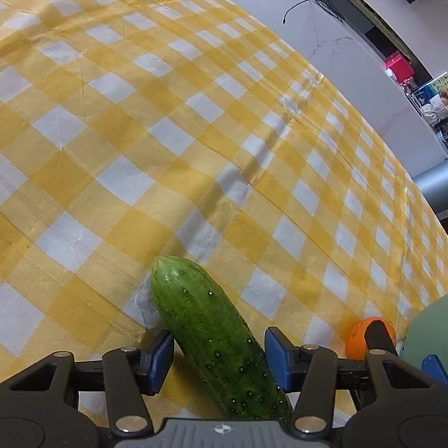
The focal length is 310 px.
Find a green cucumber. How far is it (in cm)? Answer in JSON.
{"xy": [217, 342], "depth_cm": 13.5}
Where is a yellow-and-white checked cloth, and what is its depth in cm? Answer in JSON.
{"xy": [98, 162], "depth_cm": 17.5}
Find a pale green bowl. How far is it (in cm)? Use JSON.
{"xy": [437, 342], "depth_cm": 22.9}
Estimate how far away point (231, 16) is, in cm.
32.7
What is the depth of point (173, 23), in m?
0.26
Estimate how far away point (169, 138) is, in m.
0.21
